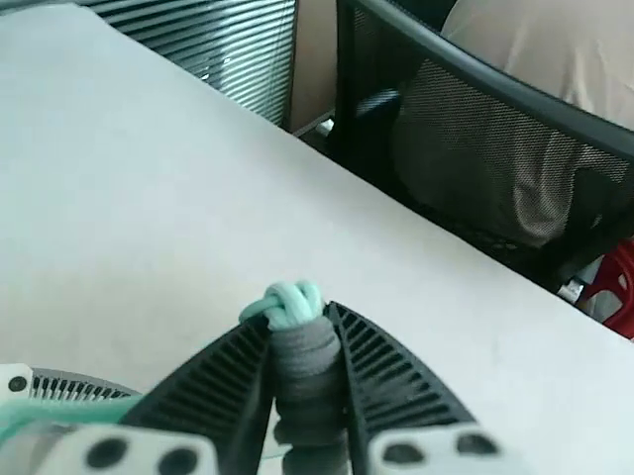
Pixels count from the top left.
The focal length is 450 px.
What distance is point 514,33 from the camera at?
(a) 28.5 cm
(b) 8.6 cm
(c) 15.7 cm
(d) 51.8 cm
(d)
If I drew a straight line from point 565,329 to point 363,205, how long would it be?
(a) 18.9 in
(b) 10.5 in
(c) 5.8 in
(b)
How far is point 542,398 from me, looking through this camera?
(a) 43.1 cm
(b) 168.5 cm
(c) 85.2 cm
(a)
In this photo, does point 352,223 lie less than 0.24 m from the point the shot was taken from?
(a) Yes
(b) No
(b)
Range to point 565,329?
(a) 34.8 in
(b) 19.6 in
(b)
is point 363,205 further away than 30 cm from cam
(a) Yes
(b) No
(a)
